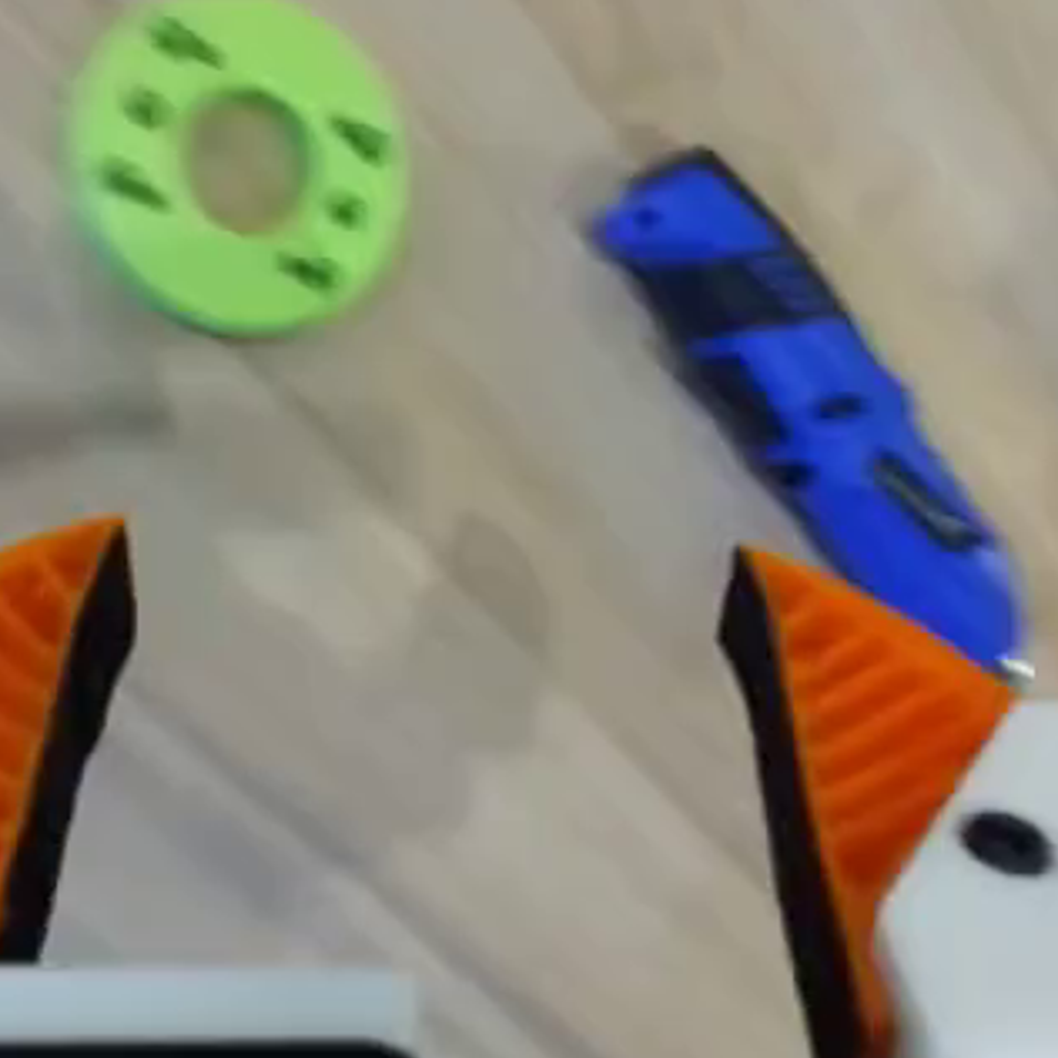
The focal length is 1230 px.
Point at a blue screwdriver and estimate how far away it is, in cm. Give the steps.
Position in the image: (815, 460)
Opposite edges: (755, 473), (893, 371)
Apparent size = sqrt((893 - 755)^2 + (473 - 371)^2) = 172 px
Physical size: about 5.2 cm
Distance from the camera = focal length * physical size / apparent size = 1230 * 5.2 / 172 = 37.2 cm
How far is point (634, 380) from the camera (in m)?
0.393
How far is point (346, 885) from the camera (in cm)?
37.3
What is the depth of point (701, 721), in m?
0.412
